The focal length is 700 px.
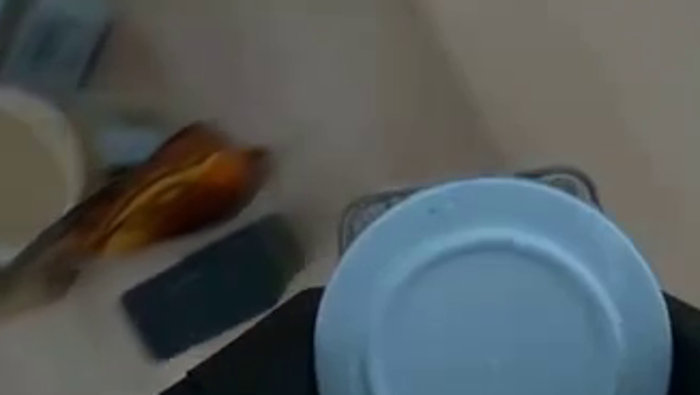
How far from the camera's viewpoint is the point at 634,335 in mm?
81

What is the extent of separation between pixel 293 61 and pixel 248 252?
0.12 m

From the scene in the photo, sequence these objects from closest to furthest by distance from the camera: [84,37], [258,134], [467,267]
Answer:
[467,267] < [84,37] < [258,134]

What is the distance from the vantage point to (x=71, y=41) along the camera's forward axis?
312 mm

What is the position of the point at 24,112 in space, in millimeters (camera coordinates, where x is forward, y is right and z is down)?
(240, -107, -28)

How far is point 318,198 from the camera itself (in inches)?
13.75

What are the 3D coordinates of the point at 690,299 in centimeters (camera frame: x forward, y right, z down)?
(34.1, 17.5, 5.2)

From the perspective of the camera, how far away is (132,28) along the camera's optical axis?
349 millimetres

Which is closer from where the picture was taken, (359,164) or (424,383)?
(424,383)

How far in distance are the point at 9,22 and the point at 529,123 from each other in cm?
22.7

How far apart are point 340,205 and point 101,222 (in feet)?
0.42

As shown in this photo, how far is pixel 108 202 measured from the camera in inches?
9.54

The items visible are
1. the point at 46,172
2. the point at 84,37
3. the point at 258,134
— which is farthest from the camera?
the point at 258,134

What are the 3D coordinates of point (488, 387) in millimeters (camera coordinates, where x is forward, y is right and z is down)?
(82, 17, 23)

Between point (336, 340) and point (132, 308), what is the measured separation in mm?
206

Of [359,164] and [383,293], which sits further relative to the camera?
[359,164]

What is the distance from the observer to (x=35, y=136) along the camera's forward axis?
9.51 inches

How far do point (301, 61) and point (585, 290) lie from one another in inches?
11.03

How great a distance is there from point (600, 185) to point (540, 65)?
0.07 m

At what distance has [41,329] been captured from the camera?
0.36 m

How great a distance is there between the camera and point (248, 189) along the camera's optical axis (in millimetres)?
335

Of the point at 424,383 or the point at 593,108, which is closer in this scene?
the point at 424,383

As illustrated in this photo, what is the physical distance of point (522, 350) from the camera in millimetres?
81
